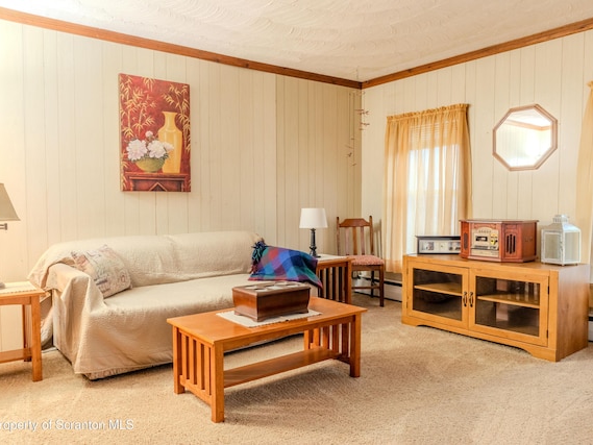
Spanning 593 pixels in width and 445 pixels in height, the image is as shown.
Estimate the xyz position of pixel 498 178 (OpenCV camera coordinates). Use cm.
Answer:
(179, -39, 424)

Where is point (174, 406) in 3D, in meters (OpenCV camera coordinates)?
(-0.64, 0.97, 2.45)

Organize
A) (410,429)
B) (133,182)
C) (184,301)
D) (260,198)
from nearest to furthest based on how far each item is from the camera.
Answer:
(410,429), (184,301), (133,182), (260,198)

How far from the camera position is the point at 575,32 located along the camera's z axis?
3.71 metres

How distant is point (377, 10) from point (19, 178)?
2836 millimetres

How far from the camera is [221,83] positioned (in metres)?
4.33

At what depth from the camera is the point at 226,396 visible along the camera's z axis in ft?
8.55

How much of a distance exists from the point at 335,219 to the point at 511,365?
2.54 metres

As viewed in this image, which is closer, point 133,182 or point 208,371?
point 208,371

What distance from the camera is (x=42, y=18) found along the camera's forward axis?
337cm

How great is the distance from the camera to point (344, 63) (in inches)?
184

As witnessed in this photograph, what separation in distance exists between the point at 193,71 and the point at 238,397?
2.86 metres

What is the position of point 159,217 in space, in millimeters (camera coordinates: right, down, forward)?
(-1172, -45, 4009)

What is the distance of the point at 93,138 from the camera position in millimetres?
3649

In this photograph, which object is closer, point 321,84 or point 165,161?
point 165,161

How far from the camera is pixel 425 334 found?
152 inches

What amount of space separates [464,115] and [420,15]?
4.17 ft

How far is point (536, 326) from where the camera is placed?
3.34 metres

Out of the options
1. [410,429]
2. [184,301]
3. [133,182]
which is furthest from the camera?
[133,182]

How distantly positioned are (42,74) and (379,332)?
326 cm

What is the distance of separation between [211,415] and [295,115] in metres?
3.31

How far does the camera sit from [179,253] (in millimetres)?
3834

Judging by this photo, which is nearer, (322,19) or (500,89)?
(322,19)
